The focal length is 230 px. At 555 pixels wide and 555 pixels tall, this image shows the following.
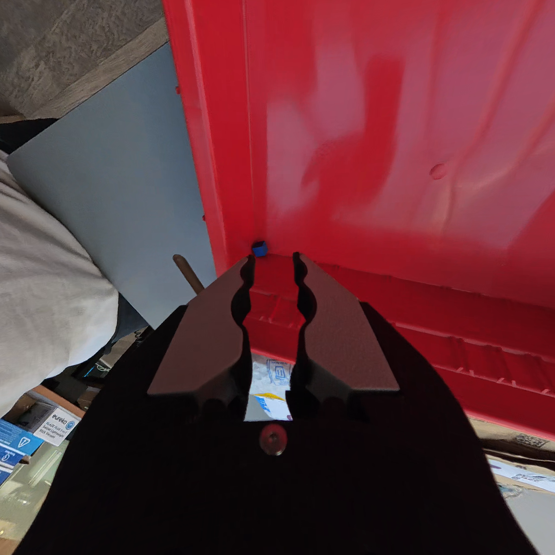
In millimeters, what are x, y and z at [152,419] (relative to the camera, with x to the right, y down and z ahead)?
(-31, 35, 57)

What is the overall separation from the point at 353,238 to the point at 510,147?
4.10 inches

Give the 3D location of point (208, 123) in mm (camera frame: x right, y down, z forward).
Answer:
(-38, -85, 129)

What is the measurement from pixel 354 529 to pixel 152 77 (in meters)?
0.249

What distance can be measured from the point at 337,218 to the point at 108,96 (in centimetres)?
20.8

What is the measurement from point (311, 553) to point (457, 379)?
162 mm

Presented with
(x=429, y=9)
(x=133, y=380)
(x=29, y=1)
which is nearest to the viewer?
(x=133, y=380)

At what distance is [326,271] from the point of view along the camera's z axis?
0.218 meters

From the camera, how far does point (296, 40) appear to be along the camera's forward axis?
133mm

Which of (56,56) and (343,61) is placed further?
(56,56)

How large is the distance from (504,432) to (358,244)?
0.209 m

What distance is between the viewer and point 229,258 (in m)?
0.193

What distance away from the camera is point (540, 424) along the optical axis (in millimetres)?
134

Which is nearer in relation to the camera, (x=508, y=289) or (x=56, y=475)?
(x=56, y=475)

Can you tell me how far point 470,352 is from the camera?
0.537 ft

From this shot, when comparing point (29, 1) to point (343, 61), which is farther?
point (29, 1)

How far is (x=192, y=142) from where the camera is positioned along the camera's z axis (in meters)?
0.137

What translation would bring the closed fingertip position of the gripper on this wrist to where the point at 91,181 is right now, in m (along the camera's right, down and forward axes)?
(-0.196, -0.089, 0.095)

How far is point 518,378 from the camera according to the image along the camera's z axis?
151 millimetres

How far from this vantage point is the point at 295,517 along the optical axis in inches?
1.58

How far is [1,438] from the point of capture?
1.147 metres

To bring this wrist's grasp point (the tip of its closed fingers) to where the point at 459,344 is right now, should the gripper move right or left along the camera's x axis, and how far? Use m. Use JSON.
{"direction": "right", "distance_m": 0.133}

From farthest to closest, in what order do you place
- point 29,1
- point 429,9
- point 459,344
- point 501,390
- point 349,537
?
1. point 29,1
2. point 459,344
3. point 501,390
4. point 429,9
5. point 349,537

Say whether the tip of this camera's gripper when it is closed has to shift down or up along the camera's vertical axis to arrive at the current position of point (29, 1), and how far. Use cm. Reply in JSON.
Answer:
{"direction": "up", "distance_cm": 106.2}

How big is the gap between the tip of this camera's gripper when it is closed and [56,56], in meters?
1.586

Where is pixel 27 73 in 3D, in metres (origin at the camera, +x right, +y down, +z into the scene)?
(-1.170, -0.955, 1.090)
